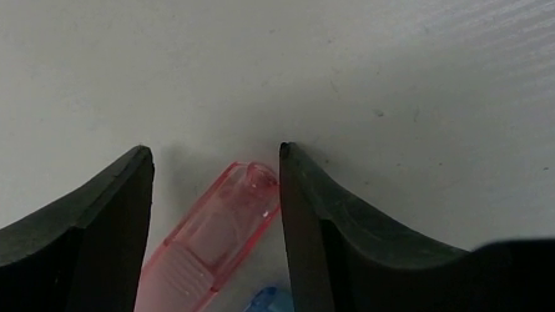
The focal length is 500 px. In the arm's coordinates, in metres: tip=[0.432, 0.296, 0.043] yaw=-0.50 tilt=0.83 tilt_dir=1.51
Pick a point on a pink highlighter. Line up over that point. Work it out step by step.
Pink highlighter: pixel (198, 256)
Where the gripper would land: (231, 146)
Offset right in the image ≈ -0.013 m
Offset up in the image ≈ -0.039 m
Image right, in the arm's axes = (cos(yaw), sin(yaw)) = (cos(-0.50), sin(-0.50)) = (0.878, -0.479)
Image up, in the arm's axes = (-sin(yaw), cos(yaw)) = (0.479, 0.878)
Move = offset right × image right + offset up × image up = -0.013 × (0.878, -0.479) + (-0.039) × (0.479, 0.878) = (-0.030, -0.028) m
New position = tip + move = (0.432, 0.296) + (-0.030, -0.028) = (0.402, 0.268) m
Length of the move = √((-0.030)² + (-0.028)²) = 0.041 m
Already lined up (within 0.02 m)? 0.041 ≥ 0.02, so no
